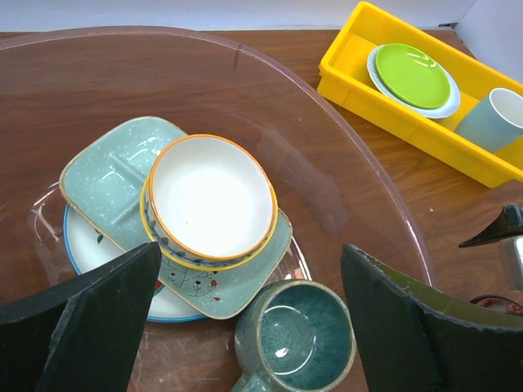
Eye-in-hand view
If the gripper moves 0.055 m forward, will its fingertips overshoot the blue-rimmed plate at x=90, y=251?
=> no
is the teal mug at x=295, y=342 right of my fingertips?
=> yes
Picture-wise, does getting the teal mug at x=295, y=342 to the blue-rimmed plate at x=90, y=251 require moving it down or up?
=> up
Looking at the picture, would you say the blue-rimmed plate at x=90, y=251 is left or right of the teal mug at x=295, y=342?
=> left
